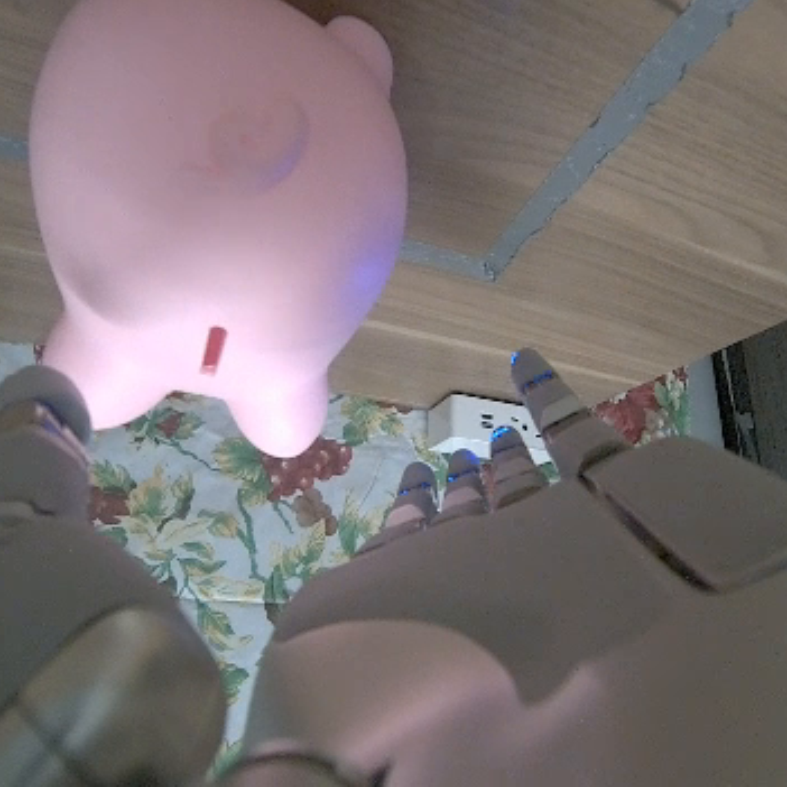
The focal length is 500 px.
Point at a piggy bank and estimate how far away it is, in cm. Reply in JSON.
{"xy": [216, 205], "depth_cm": 12.5}
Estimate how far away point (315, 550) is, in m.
0.484
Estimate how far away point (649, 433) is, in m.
0.591
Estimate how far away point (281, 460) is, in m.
0.500
